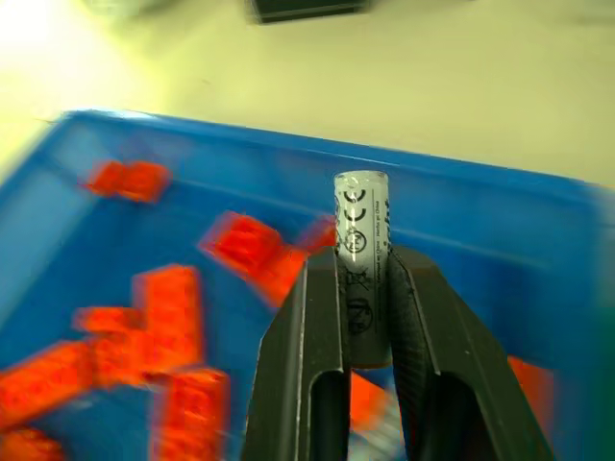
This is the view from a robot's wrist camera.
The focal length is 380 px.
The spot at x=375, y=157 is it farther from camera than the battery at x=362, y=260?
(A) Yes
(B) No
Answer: (A) Yes
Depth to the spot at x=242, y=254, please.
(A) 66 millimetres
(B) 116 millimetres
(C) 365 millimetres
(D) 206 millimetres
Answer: (D) 206 millimetres
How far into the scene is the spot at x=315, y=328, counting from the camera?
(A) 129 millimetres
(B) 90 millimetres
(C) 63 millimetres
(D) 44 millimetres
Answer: (C) 63 millimetres
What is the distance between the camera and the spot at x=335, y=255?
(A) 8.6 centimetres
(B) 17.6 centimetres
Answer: (A) 8.6 centimetres
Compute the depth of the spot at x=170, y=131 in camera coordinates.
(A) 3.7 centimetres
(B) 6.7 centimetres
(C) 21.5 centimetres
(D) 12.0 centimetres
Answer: (C) 21.5 centimetres
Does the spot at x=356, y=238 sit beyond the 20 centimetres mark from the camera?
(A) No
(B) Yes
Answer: (A) No
